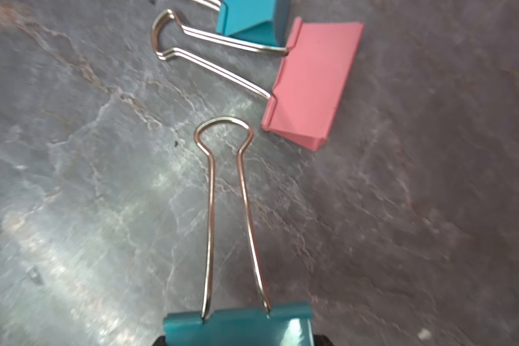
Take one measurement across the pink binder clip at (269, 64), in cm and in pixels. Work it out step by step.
Physical size ~ 9.9 cm
Edge pixels: (153, 25), (343, 89)
Size in the image = sqrt((343 - 153)**2 + (89 - 25)**2) = 200 px
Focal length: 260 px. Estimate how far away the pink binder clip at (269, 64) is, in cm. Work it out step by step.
Depth = focal length * physical size / size in the image = 260 * 9.9 / 200 = 12.9 cm
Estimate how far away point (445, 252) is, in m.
0.147
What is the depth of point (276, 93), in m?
0.124
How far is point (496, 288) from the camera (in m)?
0.151
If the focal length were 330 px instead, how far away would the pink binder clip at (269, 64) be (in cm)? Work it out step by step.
Depth = focal length * physical size / size in the image = 330 * 9.9 / 200 = 16.3 cm
